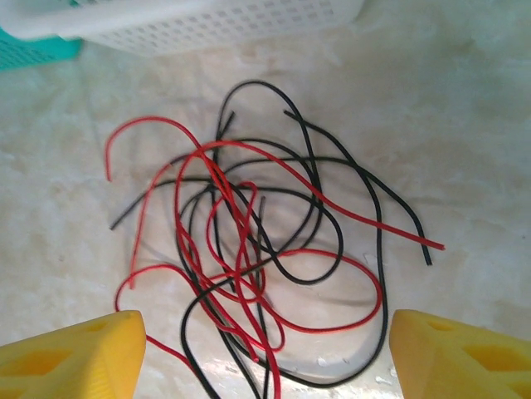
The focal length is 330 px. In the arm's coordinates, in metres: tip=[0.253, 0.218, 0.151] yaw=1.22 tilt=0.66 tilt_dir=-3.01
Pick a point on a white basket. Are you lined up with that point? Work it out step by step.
White basket: pixel (117, 24)
Where the gripper would land, going straight down: (336, 277)
Error right in the picture ≈ -0.099 m
Error up in the picture ≈ 0.144 m
Picture right, in the arm's axes = (cos(yaw), sin(yaw)) = (cos(1.22), sin(1.22)) = (0.344, 0.939)
Picture up, in the arm's axes = (-sin(yaw), cos(yaw)) = (-0.939, 0.344)
Move = error right × picture right + error up × picture up = -0.099 × (0.344, 0.939) + 0.144 × (-0.939, 0.344) = (-0.169, -0.043) m
Target = tip + move = (0.253, 0.218) + (-0.169, -0.043) = (0.084, 0.175) m
Length of the move = √((-0.169)² + (-0.043)²) = 0.174 m
Lined up (within 0.02 m)? 0.174 ≥ 0.02, so no
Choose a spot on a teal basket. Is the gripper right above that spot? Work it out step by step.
Teal basket: pixel (17, 53)
Where the gripper would land, going straight down: (336, 277)
Error right in the picture ≈ -0.277 m
Error up in the picture ≈ 0.199 m
Picture right, in the arm's axes = (cos(yaw), sin(yaw)) = (cos(1.22), sin(1.22)) = (0.344, 0.939)
Picture up, in the arm's axes = (-sin(yaw), cos(yaw)) = (-0.939, 0.344)
Move = error right × picture right + error up × picture up = -0.277 × (0.344, 0.939) + 0.199 × (-0.939, 0.344) = (-0.282, -0.192) m
Target = tip + move = (0.253, 0.218) + (-0.282, -0.192) = (-0.029, 0.026) m
Length of the move = √((-0.282)² + (-0.192)²) = 0.341 m
Lined up (within 0.02 m)? 0.341 ≥ 0.02, so no
